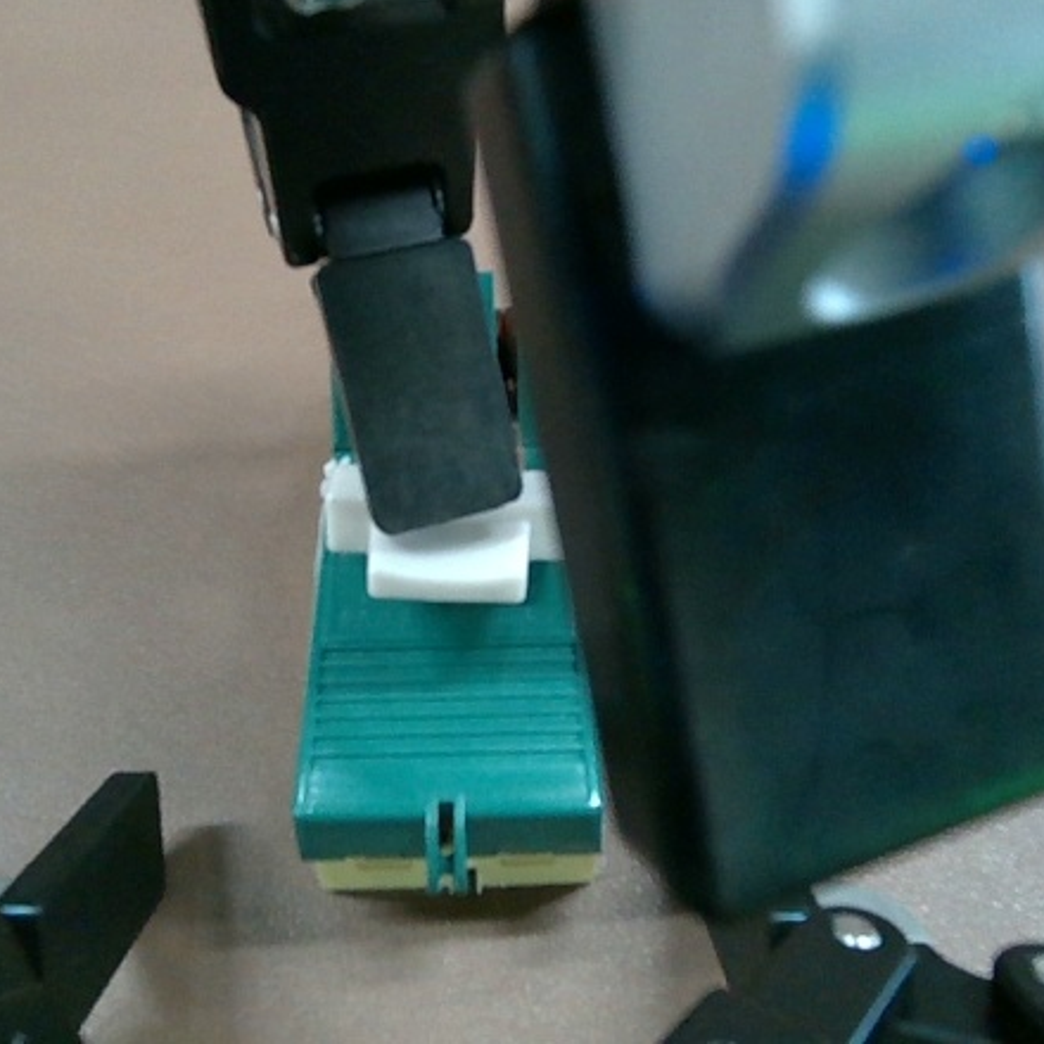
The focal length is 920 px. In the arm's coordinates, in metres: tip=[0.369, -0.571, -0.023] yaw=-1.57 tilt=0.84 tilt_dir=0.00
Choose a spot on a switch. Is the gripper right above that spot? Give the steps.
Switch: pixel (447, 736)
Going straight down, the gripper lands at: (429, 832)
Offset right in the picture ≈ 0.005 m
Offset up in the picture ≈ -0.003 m
Picture right, in the arm's axes = (cos(yaw), sin(yaw)) = (cos(-1.57), sin(-1.57)) = (0.001, -1.000)
Picture up, in the arm's axes = (-sin(yaw), cos(yaw)) = (1.000, 0.001)
Move = offset right · picture right + offset up · picture up = 0.005 · (0.001, -1.000) + (-0.003) · (1.000, 0.001) = (-0.003, -0.005) m
Target = tip + move = (0.369, -0.571) + (-0.003, -0.005) = (0.366, -0.576) m
Distance to move = √((-0.003)² + (-0.005)²) = 0.006 m
Lined up (within 0.02 m)? 0.006 < 0.02, so yes
